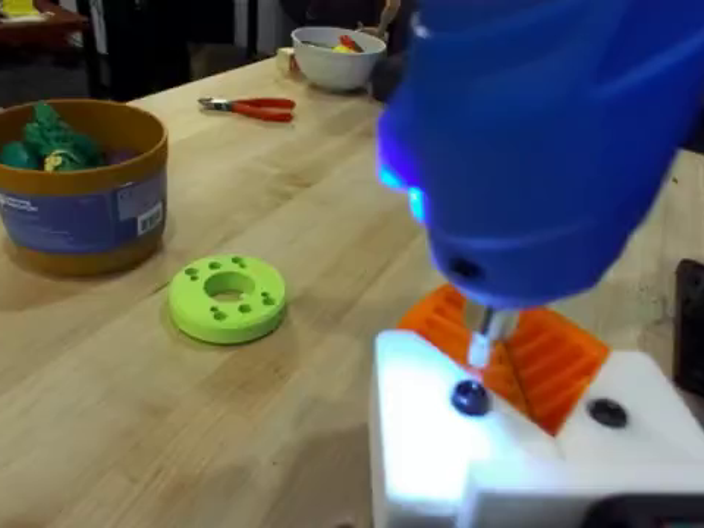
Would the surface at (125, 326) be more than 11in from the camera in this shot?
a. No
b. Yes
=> b
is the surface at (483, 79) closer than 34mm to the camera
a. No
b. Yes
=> a
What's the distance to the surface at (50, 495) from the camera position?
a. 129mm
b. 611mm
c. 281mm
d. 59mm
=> c
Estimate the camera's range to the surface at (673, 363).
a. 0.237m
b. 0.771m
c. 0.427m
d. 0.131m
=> c
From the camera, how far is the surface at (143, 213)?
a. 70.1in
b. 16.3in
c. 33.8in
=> b
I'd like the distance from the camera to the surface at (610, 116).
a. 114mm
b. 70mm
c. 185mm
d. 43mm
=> b
